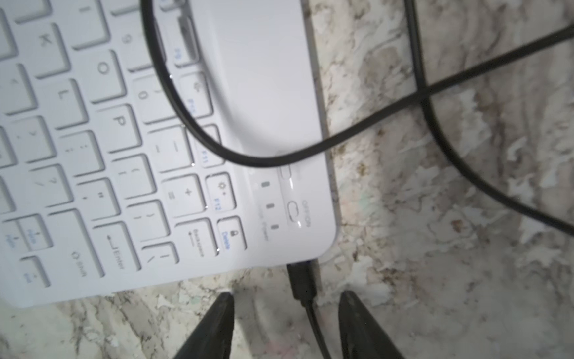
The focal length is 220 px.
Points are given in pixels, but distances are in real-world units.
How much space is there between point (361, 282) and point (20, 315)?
161 millimetres

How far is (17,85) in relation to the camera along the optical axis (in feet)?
0.256

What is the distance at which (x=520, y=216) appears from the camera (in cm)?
9.1

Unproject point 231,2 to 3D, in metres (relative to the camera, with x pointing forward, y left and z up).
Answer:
(0.073, 0.018, 0.055)

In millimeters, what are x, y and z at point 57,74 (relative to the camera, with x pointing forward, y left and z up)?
(78, 83, 35)

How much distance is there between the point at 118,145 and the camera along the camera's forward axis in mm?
82

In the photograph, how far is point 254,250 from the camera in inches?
3.57

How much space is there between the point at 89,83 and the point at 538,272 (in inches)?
7.49

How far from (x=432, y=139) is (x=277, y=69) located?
0.063 meters

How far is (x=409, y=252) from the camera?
9.4 cm

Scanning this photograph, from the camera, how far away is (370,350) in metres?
0.065

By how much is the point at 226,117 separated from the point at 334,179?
4.7cm

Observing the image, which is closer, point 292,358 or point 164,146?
point 164,146

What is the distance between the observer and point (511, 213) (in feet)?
0.298

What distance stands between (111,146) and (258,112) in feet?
0.188

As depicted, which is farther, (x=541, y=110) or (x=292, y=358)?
(x=292, y=358)

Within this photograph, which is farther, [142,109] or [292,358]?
[292,358]

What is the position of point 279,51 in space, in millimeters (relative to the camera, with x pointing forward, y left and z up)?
(76, 3, 41)

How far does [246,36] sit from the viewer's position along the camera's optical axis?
7.5 centimetres

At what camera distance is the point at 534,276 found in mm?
96

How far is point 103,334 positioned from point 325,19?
6.32 inches
